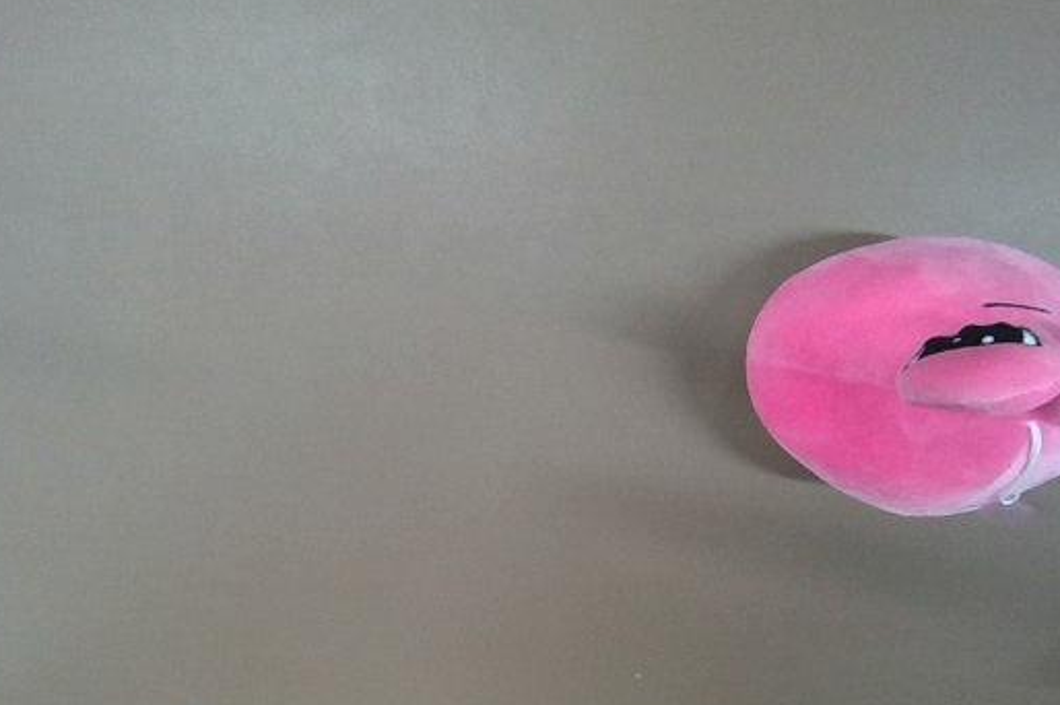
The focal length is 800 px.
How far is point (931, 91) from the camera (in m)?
0.461
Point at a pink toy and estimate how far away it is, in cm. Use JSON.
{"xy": [937, 374], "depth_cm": 33.7}
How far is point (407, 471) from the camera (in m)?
0.571
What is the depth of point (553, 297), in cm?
52.3
